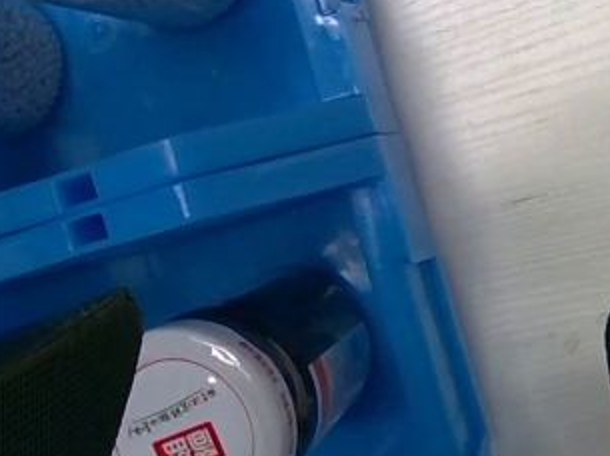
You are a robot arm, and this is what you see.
Operator: Which sits closer to the camera, point (109, 321) or point (251, 369), in this frame?
[A] point (109, 321)
[B] point (251, 369)
Robot: A
Operator: Which sits closer to the camera, point (579, 253) or point (169, 367), in this frame?
[A] point (579, 253)
[B] point (169, 367)
Robot: B
Operator: Tell me how far it is between point (405, 213) and point (251, 369).
[A] 16 millimeters
[B] 26 millimeters
[C] 42 millimeters
[D] 69 millimeters
Robot: D
